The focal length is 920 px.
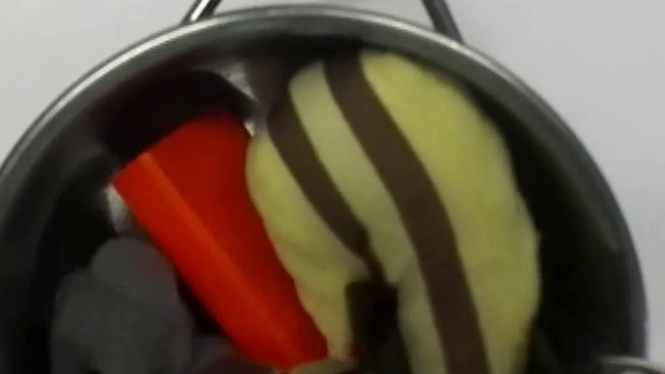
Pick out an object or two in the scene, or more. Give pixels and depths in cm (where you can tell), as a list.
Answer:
- steel pot (629, 264)
- grey plush toy (121, 332): 16.3 cm
- yellow sponge (461, 163): 15.4 cm
- orange-red block (211, 234): 16.8 cm

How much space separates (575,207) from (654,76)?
65 mm

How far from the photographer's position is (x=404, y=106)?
0.155 metres

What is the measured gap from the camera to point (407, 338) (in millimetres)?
152

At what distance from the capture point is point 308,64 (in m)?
0.163

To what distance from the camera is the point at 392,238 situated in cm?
15.5

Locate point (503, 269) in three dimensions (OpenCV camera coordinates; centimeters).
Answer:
(2.8, 1.4, 15.2)

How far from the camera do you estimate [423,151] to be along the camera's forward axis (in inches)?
6.07

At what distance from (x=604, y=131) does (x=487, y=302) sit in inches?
3.10

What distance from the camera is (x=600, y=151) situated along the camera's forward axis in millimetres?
213

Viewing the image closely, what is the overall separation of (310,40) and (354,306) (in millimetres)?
47

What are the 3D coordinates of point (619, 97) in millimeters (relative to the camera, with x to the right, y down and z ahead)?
(65, -20, 212)

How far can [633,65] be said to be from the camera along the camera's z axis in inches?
8.30

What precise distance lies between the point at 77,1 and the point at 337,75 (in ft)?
0.266

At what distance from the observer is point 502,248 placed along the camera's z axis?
5.99 inches
